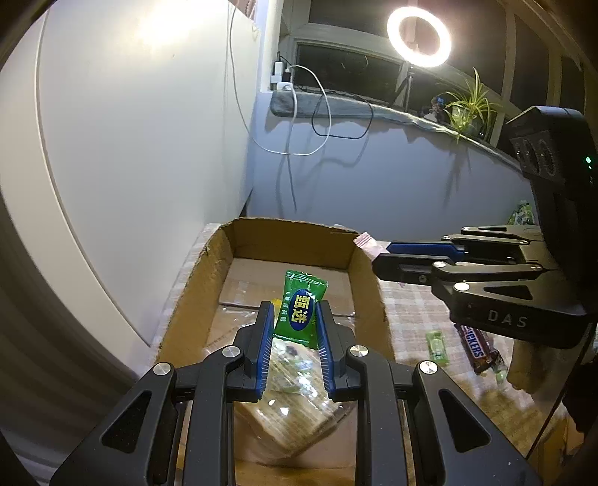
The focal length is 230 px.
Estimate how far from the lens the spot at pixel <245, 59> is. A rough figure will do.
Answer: 38 cm
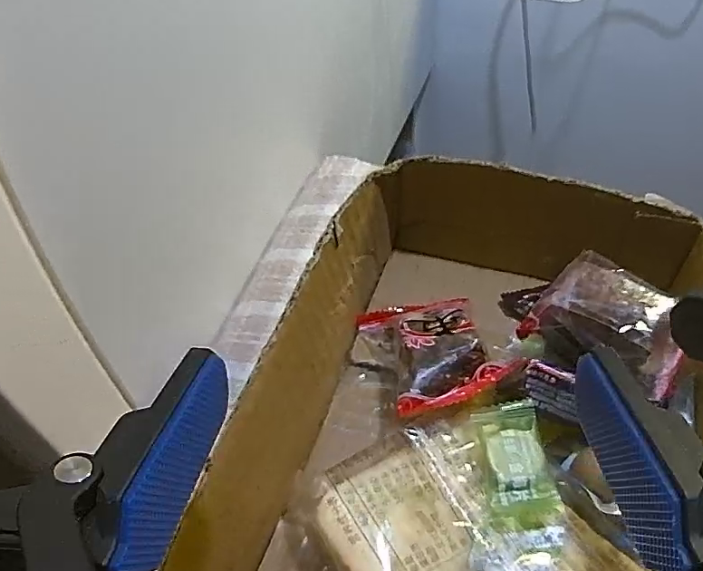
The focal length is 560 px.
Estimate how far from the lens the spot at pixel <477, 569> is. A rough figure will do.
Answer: 16 cm
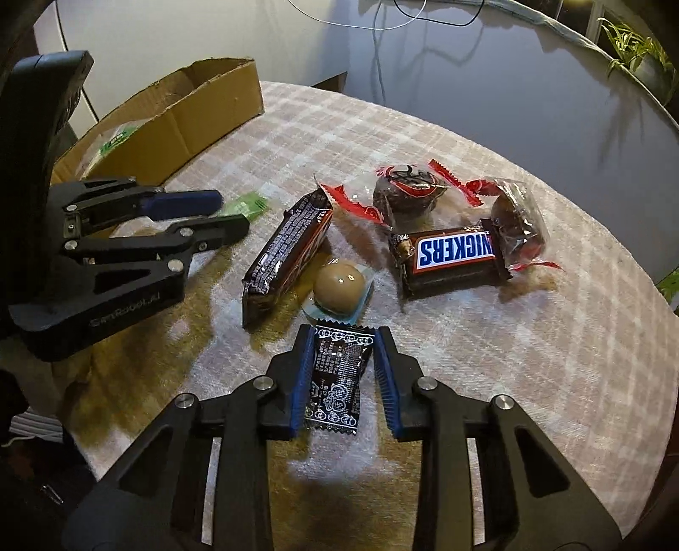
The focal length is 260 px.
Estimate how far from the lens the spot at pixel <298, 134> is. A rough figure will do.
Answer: 21 cm
